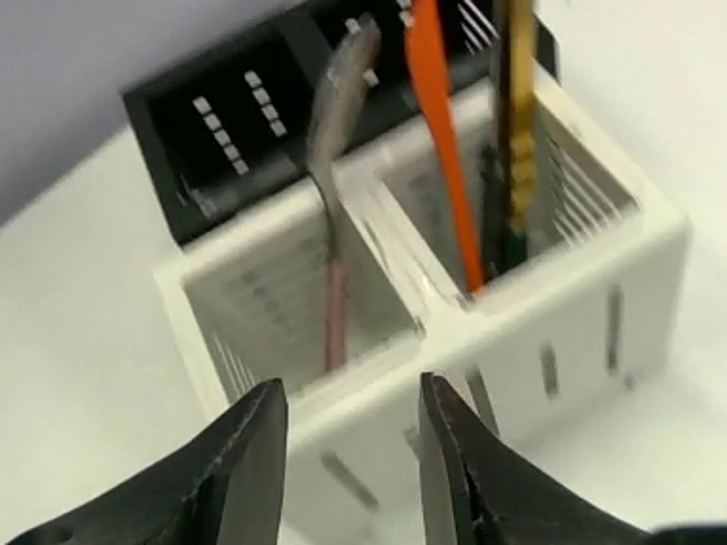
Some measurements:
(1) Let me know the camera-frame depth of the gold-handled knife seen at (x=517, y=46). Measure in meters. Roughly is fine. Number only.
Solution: 0.30
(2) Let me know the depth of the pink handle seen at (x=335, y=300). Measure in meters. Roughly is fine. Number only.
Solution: 0.34
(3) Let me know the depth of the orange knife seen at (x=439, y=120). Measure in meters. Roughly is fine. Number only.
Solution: 0.31
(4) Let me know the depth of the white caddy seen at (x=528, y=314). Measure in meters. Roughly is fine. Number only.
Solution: 0.26
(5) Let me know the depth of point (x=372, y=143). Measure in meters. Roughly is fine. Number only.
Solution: 0.32
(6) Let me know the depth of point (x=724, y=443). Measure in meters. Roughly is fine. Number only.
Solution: 0.34
